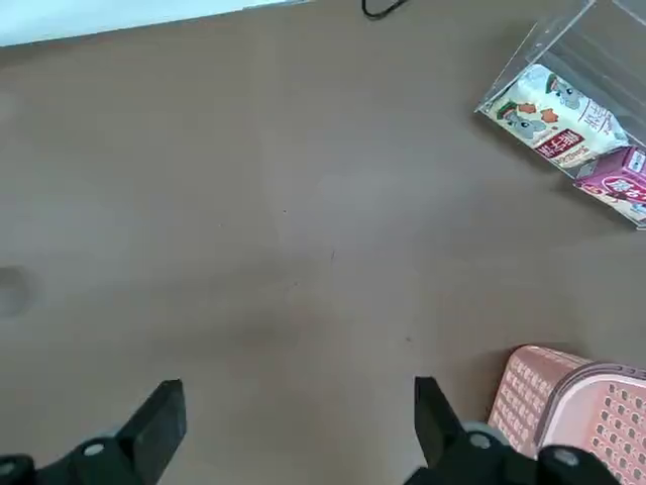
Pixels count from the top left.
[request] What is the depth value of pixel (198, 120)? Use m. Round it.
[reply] 0.59 meters
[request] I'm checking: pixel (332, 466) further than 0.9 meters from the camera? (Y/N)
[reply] N
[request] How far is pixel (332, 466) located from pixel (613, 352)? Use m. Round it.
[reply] 0.48 meters
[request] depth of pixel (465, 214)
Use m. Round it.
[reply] 0.60 meters
